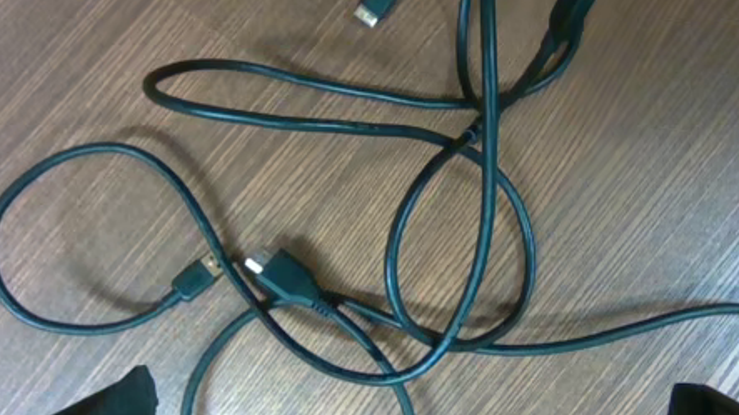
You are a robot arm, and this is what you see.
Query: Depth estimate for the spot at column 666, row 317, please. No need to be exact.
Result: 26 cm
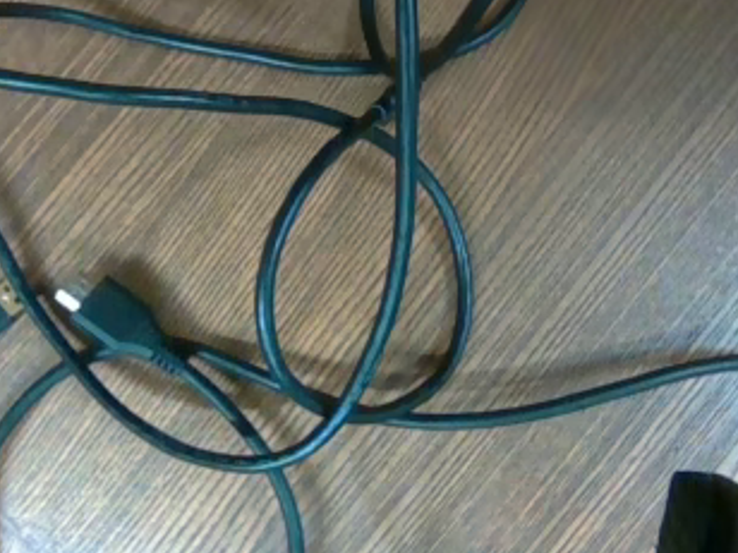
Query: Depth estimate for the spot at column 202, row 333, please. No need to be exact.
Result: 29 cm
